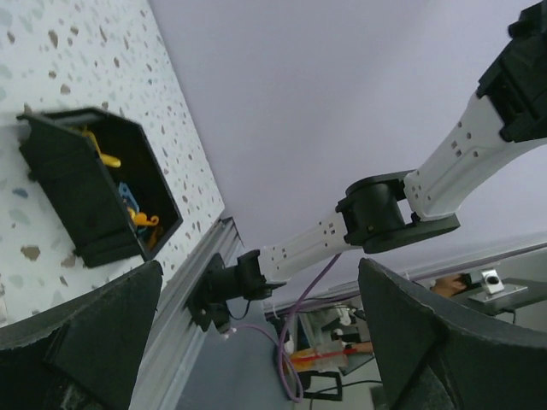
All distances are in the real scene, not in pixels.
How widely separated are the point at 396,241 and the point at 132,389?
361 mm

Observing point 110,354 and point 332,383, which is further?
point 332,383

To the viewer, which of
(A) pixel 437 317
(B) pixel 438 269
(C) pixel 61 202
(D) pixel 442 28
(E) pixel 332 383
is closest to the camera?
(A) pixel 437 317

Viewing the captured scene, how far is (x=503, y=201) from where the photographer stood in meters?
0.858

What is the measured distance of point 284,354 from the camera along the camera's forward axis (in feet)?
3.256

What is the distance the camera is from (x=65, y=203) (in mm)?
344

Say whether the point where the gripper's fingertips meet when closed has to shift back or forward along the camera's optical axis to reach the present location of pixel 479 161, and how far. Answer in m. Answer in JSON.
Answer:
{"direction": "forward", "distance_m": 0.155}

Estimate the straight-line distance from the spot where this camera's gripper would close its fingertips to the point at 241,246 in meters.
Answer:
0.800

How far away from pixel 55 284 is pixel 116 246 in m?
0.065

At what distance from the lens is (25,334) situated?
0.073 m

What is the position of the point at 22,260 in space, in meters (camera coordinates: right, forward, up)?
(-0.233, 0.300, -0.048)

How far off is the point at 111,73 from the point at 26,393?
0.582 m

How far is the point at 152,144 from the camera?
60.9 centimetres

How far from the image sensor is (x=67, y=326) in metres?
0.080

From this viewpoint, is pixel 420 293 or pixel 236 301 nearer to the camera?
pixel 420 293

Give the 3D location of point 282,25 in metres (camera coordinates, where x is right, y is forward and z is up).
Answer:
(0.008, 0.788, 0.435)

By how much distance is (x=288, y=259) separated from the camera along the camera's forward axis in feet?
1.751

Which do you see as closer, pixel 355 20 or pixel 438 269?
pixel 355 20

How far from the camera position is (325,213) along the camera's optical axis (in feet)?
2.992

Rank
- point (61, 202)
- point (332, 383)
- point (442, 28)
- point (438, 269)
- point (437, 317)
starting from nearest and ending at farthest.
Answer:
point (437, 317) → point (61, 202) → point (442, 28) → point (438, 269) → point (332, 383)

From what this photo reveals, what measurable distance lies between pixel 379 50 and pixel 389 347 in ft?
2.705

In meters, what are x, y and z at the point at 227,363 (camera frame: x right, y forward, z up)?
(-0.100, 0.648, -0.304)

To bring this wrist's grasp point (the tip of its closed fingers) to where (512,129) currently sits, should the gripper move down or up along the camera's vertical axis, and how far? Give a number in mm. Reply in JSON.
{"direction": "up", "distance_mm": 86}

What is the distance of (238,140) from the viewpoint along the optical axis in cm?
87.3

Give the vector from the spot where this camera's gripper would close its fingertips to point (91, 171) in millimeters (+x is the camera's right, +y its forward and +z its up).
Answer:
(-176, 176, 60)

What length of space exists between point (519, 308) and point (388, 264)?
1.027 ft

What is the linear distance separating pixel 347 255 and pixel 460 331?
902mm
